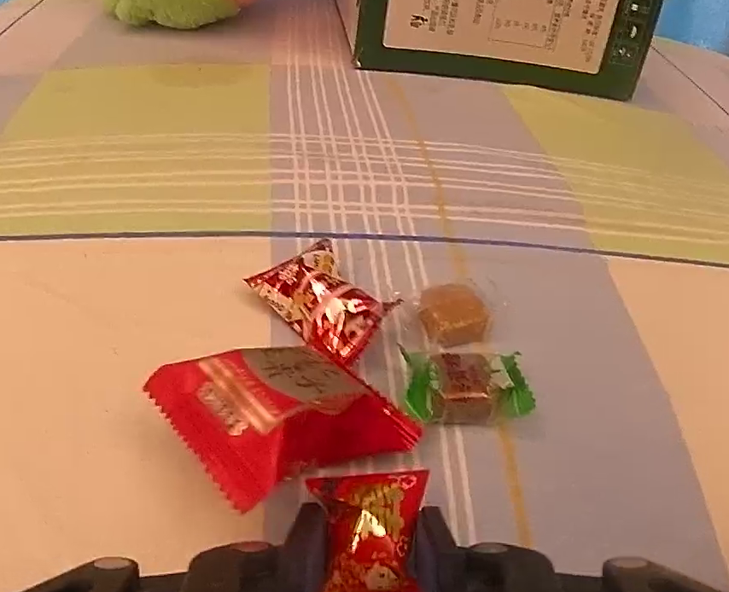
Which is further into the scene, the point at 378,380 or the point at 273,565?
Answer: It would be the point at 378,380.
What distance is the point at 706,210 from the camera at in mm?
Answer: 330mm, roughly.
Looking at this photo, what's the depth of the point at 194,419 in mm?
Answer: I'd estimate 158mm.
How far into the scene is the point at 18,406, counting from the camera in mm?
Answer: It's roughly 187mm from the lens.
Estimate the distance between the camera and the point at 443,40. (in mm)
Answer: Somewhere near 388mm.
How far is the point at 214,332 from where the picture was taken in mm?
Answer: The camera is 220mm from the point at 214,332.
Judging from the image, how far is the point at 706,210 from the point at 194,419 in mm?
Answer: I get 307mm.
